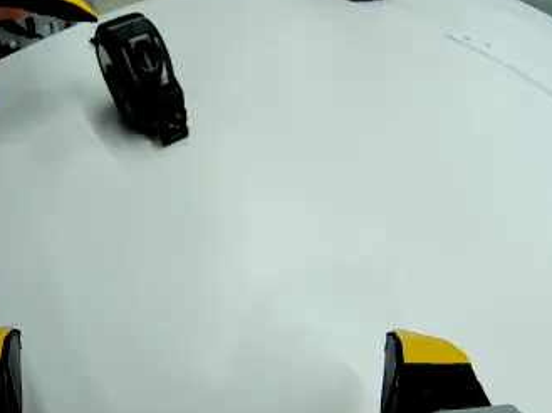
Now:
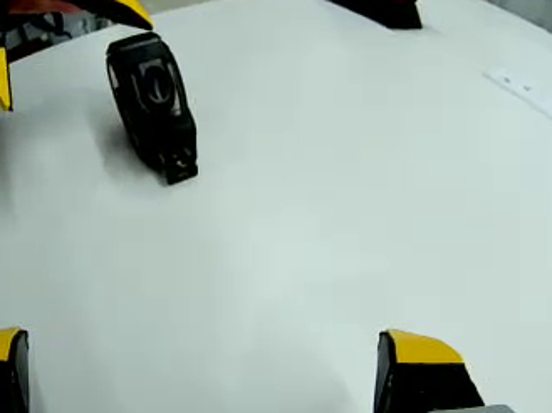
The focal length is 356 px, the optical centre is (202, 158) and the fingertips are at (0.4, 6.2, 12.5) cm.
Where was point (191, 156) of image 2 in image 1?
[182, 119]
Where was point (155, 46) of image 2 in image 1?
[140, 23]
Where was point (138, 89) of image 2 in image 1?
[129, 61]
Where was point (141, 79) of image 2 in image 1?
[132, 52]
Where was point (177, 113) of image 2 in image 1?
[164, 81]
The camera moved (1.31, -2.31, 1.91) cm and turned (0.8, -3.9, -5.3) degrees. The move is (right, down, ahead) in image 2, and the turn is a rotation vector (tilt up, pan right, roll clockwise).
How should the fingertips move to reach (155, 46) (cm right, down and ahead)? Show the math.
In image 1: (140, 23)
Lens distortion: small
Corrected for the turn = (140, 23) rotated by (-0.8, 3.9, 5.3) degrees = (177, 26)
Disparity in x = 177 - 155 = 22 px
Pixels from centre = 177 - 202 = -25 px
Depth = (focal length · move right - pixels from centre · move ahead) / disparity = (356 · 1.31 - (-25) · 1.91) / 22 = (466.36 - (-47.75)) / 22 = 514.11 / 22 = 23.4 cm
Right of the camera ≈ -3.2 cm
Down from the camera ≈ -7.7 cm
From the fingertips = (right, down, depth) - fingertips = (-3.2, -7.7, 23.4) - (0.4, 6.2, 12.5) = (-3.6, -13.9, 10.9) cm
Would closing now pinch that exact spot? no
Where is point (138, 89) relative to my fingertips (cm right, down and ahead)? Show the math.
In image 1: (129, 61)
Lens distortion: small
Corrected for the turn = (129, 61) rotated by (-0.8, 3.9, 5.3) degrees = (163, 62)
Disparity in y = 62 - 89 = -27 px
Pixels from centre = 62 - 158 = -96 px
Depth = (focal length · move down - pixels from centre · move ahead) / disparity = (356 · (-2.31) - (-96) · 1.91) / (-27) = (-822.36 - (-183.36)) / (-27) = -639 / (-27) = 23.7 cm
Right of the camera ≈ -4.4 cm
Down from the camera ≈ -4.7 cm
From the fingertips = (right, down, depth) - fingertips = (-4.4, -4.7, 23.7) - (0.4, 6.2, 12.5) = (-4.8, -10.9, 11.2) cm
Would closing now pinch that exact spot? no
